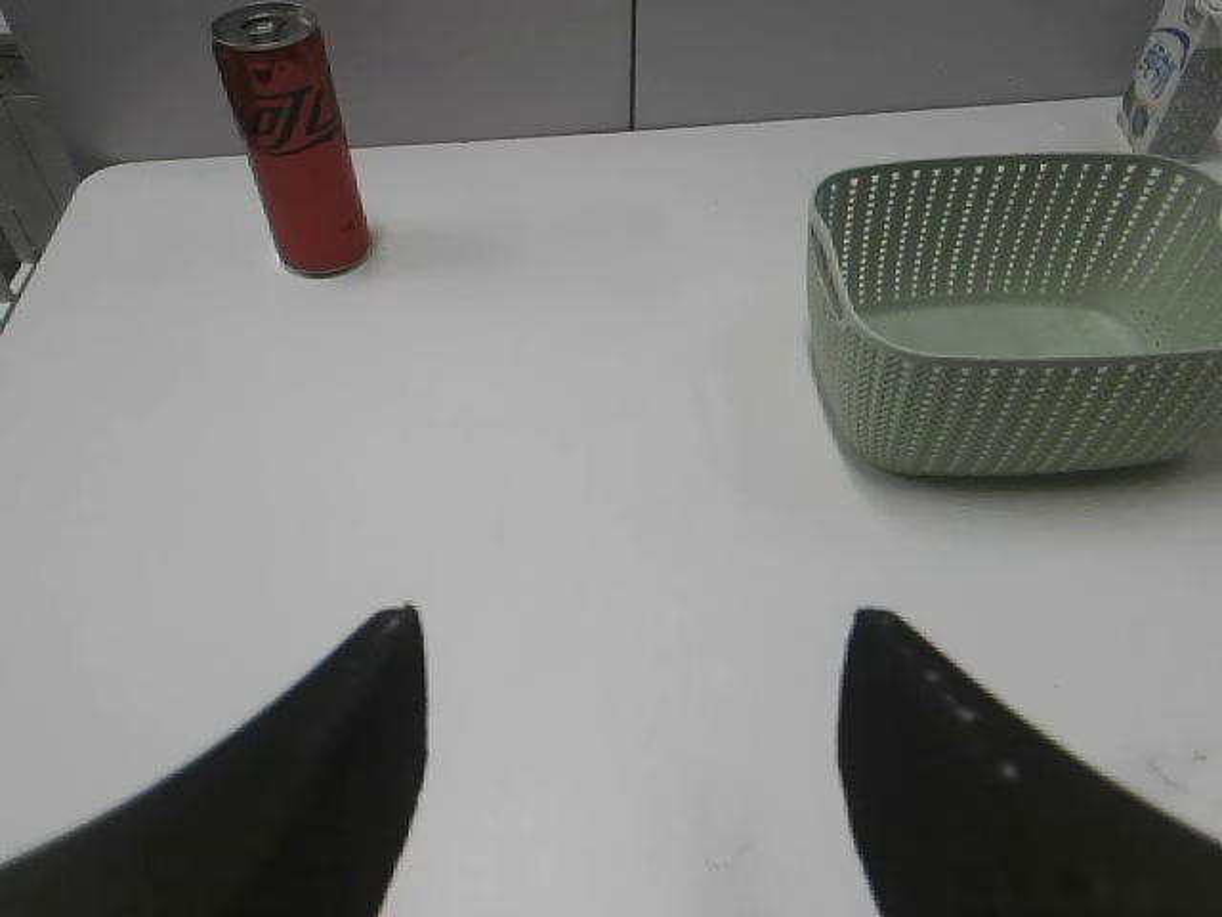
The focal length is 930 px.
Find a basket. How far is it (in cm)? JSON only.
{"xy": [1016, 310], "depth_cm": 53.1}
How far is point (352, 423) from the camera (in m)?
0.481
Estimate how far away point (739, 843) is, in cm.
34.2
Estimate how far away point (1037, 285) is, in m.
0.525
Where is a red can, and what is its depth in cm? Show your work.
Position in the image: (270, 48)
Endpoints: (249, 151), (341, 124)
Apparent size = sqrt((341 - 249)**2 + (151 - 124)**2) = 96 px
Physical size ~ 5.0 cm
Distance = focal length * physical size / apparent size = 930 * 5.0 / 96 = 48.4 cm
